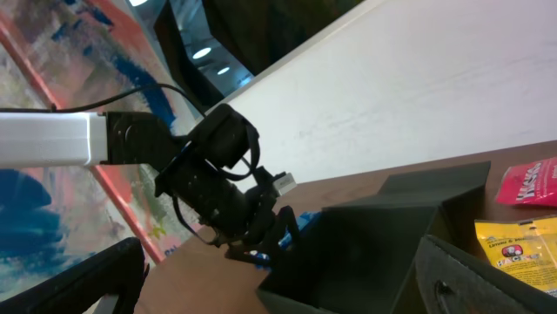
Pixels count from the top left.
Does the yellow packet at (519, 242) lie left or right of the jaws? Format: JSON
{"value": "right"}
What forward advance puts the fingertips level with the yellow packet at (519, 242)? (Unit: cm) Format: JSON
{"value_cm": 15.9}
